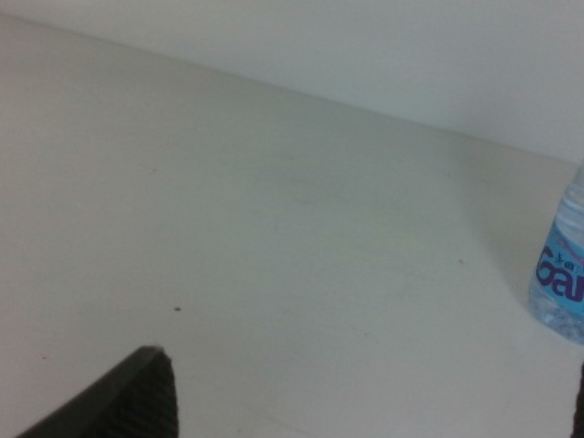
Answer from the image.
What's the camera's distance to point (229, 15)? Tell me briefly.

65.7 centimeters, roughly.

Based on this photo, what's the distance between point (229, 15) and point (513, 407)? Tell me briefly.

~46.4 centimeters

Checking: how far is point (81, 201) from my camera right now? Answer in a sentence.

It's about 45.5 centimeters away.

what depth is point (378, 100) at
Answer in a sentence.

The depth is 64.4 centimeters.

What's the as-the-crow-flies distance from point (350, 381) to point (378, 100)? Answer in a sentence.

The distance is about 36.3 centimeters.

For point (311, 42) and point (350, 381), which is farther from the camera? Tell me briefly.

Point (311, 42).

